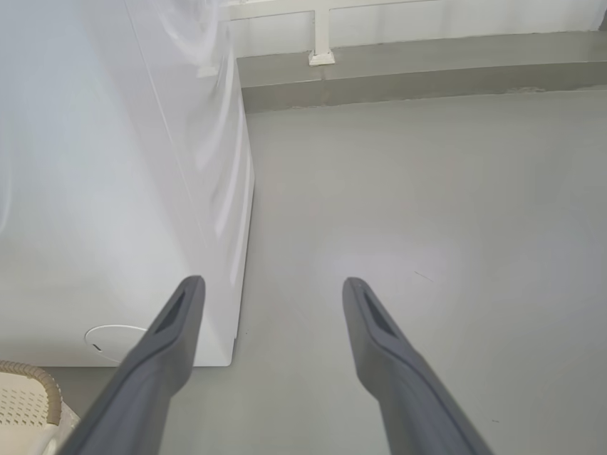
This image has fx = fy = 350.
Operator: What's the as-the-crow-flies distance from the surface at (126, 1) to the white railing at (320, 3)? Measure in mm. Digits only.
Robot: 770
Operator: What depth would a depth sensor at the camera report for the white railing at (320, 3)? Measure in mm. Digits only.
Robot: 833
Operator: What is the direct line distance between the low ledge at (449, 60) and the surface at (241, 322)? Measure in mm. Digits only.
Robot: 827
Operator: Along the camera's depth axis, how much farther is the surface at (325, 71) than the surface at (126, 1)? Measure in mm. Digits only.
Robot: 702
Operator: Give me the depth of the low ledge at (449, 60). Measure in mm. Digits only.
Robot: 902
